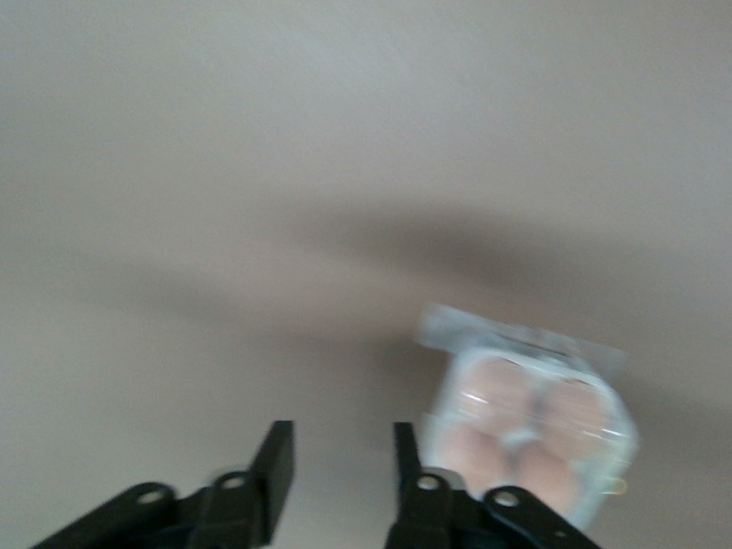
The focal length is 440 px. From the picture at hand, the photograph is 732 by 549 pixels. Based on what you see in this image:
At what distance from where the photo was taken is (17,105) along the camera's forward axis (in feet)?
0.906

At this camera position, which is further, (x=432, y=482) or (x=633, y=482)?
(x=633, y=482)

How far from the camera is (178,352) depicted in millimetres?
325

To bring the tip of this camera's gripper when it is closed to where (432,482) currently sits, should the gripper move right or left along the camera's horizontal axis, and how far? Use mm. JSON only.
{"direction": "right", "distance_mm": 27}

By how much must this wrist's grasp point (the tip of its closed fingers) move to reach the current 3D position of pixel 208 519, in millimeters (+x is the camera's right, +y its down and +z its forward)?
(-25, -10, -69)

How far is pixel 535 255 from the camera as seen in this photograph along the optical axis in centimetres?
28.0

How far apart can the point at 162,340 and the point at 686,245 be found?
35.6 cm

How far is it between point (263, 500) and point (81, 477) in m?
0.347

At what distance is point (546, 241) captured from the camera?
0.908 feet

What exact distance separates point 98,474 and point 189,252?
222 millimetres

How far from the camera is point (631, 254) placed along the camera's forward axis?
0.275 m

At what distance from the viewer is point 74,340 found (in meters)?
0.329

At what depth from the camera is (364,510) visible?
359 mm

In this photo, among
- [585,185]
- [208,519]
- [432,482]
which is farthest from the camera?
[585,185]

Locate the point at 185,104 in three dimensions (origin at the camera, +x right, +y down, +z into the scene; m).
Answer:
(-0.112, -0.106, 0.268)

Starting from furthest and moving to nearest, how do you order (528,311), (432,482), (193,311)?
(193,311) → (528,311) → (432,482)

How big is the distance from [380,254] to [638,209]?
0.160m

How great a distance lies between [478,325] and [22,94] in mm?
325

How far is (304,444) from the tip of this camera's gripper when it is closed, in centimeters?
19.4

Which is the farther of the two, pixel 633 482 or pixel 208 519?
pixel 633 482

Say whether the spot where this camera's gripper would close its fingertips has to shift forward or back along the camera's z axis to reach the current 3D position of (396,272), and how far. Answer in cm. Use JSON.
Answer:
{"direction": "forward", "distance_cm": 12.7}

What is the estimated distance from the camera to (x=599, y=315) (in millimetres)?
289

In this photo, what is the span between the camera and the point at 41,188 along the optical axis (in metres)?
0.292

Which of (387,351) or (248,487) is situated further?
(387,351)

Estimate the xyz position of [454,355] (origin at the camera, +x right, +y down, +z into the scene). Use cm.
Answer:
(5.9, 5.2, 30.7)

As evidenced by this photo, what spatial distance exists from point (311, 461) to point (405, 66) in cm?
28.9

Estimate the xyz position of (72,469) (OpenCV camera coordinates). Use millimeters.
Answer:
(-250, 160, 370)
